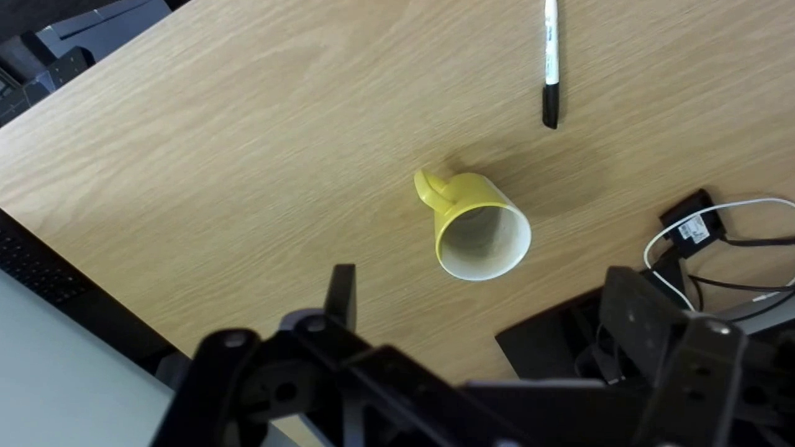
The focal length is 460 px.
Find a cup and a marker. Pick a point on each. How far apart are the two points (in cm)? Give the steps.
Cup: pixel (459, 192), depth ≈ 47.9 cm
Marker: pixel (550, 62), depth ≈ 47.4 cm
Gap across the image ≈ 16.5 cm
Depth gap = 47.9 - 47.4 = 0.5 cm
Straight-line distance = √(gap across the image² + depth gap²) = √(16.5² + 0.5²) = 16.5 cm
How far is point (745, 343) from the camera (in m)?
0.110
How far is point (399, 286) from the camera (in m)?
0.627
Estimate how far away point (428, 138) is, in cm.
51.4
